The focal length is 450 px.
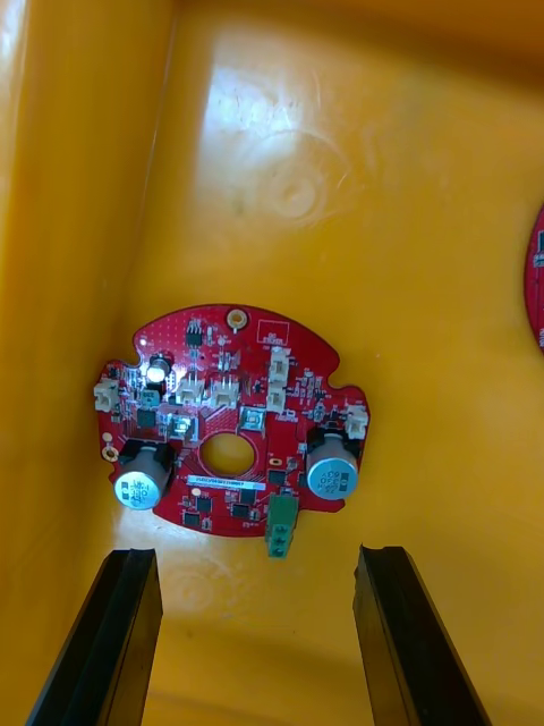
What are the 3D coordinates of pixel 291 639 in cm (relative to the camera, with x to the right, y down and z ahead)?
(1.3, 11.7, 18.0)

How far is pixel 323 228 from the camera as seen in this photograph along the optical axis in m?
0.14

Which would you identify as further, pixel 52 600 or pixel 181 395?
pixel 52 600

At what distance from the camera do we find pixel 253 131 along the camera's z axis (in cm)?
13.9

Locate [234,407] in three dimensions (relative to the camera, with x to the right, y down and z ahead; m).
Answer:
(-0.009, 0.018, 0.141)

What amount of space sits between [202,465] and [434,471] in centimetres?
8.4

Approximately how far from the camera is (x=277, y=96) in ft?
0.45

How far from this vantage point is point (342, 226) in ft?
0.47

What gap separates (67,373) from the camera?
135 mm

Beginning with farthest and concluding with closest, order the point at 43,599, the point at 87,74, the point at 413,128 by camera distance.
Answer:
the point at 43,599, the point at 413,128, the point at 87,74

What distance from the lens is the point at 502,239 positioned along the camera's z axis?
142 millimetres

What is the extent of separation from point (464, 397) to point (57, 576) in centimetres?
16.3

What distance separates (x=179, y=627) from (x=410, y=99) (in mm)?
212

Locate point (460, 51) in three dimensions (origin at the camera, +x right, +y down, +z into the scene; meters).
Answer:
(0.059, -0.089, 0.131)

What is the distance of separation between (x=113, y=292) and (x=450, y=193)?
112mm

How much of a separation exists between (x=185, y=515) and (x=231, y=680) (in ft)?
0.27

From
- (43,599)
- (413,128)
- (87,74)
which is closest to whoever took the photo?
(87,74)

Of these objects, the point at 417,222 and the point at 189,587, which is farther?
the point at 189,587

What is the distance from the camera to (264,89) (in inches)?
5.36

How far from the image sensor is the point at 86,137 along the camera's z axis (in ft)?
0.37

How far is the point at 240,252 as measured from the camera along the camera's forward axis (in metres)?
0.15

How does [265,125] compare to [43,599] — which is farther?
[43,599]

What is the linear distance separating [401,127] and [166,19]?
77mm
